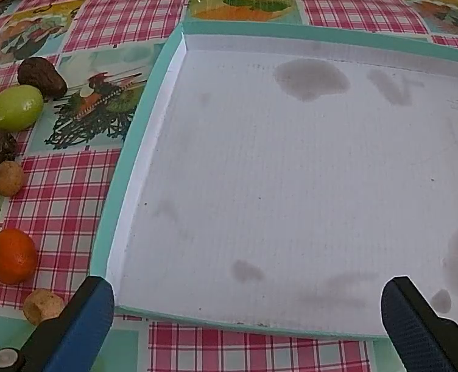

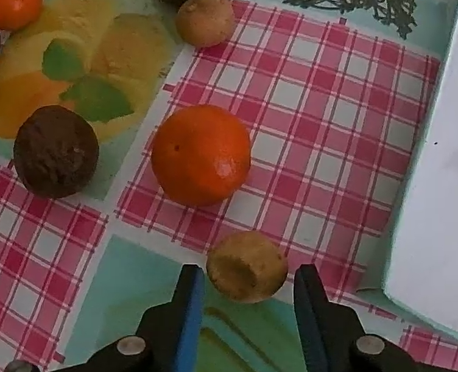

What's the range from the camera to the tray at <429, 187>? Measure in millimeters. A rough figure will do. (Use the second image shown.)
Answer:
137 mm.
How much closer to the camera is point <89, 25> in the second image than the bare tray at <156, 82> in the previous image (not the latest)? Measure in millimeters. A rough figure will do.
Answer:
86 mm.
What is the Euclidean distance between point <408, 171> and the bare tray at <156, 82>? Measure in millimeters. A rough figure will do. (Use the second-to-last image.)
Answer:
192 mm.
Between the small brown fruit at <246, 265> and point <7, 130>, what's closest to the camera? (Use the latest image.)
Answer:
The small brown fruit at <246, 265>.
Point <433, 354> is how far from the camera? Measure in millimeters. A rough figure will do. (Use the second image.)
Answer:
121 mm.
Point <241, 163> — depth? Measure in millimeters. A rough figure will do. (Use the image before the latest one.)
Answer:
252 mm.
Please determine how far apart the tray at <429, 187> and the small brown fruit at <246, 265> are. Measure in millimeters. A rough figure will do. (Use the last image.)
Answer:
83 mm.
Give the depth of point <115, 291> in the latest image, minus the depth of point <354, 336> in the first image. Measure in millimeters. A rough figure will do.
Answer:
-39 mm.
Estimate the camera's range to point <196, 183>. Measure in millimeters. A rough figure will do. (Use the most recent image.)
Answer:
124 mm.
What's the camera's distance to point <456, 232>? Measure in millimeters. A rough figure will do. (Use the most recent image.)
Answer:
131 mm.
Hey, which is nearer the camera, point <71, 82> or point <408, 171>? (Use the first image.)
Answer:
Point <408, 171>.
